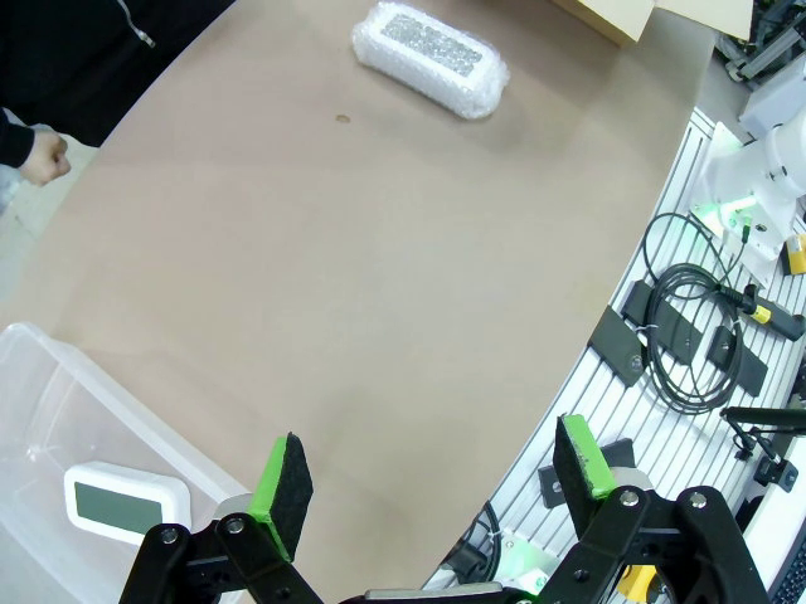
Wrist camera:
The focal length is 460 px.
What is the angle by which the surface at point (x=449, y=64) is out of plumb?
~89°

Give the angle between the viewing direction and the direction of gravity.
~8°

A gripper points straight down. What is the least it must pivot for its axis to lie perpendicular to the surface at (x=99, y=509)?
~1°

